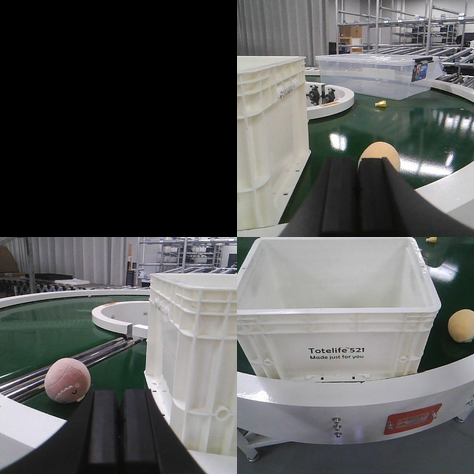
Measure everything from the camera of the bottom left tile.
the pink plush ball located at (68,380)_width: 82 millimeters
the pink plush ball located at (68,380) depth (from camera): 423 millimeters
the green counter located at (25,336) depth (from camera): 809 millimeters
